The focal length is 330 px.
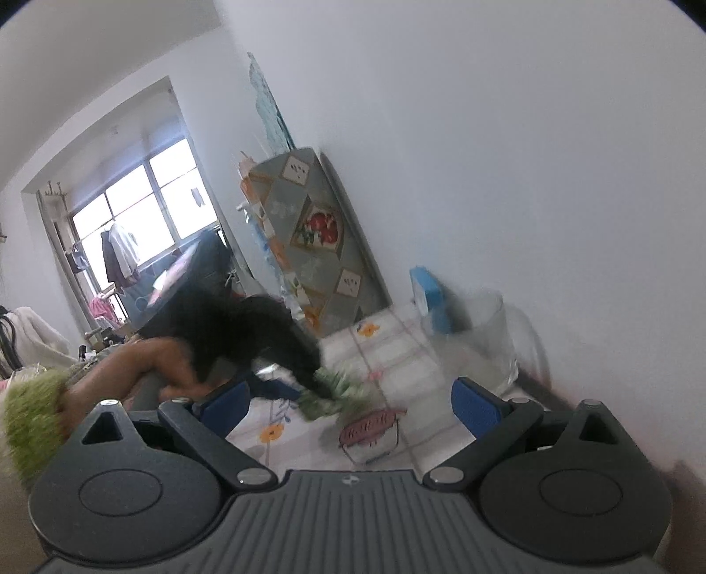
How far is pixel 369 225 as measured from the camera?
2.173 ft

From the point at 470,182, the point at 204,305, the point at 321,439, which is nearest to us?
the point at 204,305

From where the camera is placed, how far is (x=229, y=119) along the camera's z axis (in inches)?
85.05

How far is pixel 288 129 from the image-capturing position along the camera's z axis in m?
1.16

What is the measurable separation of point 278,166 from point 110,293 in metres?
3.89

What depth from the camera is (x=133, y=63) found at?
5.765 feet

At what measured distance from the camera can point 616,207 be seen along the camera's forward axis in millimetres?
119

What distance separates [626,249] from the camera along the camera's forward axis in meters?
0.12

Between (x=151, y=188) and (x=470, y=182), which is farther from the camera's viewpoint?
(x=151, y=188)

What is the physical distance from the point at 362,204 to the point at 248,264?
2085 mm

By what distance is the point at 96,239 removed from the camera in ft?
10.42

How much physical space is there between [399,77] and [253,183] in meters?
0.50

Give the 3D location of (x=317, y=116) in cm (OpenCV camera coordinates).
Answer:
(-7.8, -39.8, 62.3)

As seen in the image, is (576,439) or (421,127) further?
(421,127)

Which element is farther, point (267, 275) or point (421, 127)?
point (267, 275)

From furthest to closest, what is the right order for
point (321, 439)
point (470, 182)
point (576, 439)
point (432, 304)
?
point (432, 304) → point (321, 439) → point (470, 182) → point (576, 439)

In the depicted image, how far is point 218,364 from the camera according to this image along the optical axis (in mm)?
229

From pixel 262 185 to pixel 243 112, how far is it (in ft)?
6.63

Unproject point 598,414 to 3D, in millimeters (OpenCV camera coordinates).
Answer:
(69, 32, 70)

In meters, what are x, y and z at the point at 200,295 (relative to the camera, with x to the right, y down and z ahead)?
(-0.103, -0.005, 0.206)

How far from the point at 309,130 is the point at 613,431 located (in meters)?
0.87

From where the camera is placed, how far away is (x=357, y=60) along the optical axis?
311 mm

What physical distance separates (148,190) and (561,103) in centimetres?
423.7
